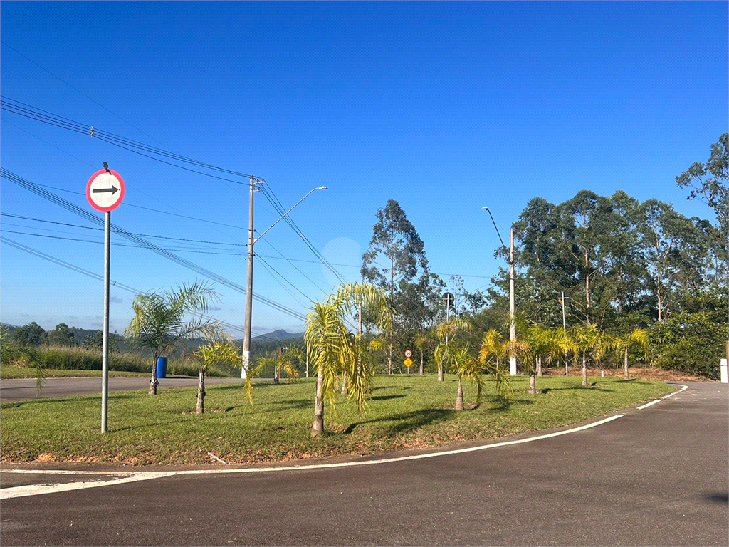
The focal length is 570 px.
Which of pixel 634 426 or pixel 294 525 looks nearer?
pixel 294 525

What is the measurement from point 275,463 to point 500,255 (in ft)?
207

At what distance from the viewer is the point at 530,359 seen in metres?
17.0

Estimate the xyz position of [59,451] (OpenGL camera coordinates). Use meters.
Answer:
(-4.43, -2.59, -8.33)

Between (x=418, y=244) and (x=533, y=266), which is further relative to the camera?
(x=533, y=266)

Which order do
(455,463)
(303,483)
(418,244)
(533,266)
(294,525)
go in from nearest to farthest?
1. (294,525)
2. (303,483)
3. (455,463)
4. (418,244)
5. (533,266)

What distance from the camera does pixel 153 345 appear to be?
1628 cm

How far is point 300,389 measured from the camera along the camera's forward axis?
59.4 feet

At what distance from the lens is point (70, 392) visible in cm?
1831

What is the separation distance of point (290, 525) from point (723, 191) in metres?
61.1

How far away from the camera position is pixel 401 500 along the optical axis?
20.1 ft

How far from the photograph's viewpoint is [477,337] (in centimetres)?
1958

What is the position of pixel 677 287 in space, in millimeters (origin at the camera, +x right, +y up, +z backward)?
(31094, -1380, -56969)

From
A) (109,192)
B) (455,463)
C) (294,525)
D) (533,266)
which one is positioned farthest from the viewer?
(533,266)

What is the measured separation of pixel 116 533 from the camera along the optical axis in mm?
5066

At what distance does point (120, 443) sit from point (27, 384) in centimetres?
1616

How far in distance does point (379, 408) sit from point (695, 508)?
745cm

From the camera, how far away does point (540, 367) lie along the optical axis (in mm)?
38250

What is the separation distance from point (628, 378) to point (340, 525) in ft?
98.6

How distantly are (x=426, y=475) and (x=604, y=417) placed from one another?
8.06 m

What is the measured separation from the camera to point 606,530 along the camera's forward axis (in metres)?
5.16

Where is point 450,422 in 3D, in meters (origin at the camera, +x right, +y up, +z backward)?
(1.68, -2.91, -11.20)

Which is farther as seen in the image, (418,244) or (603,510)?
(418,244)
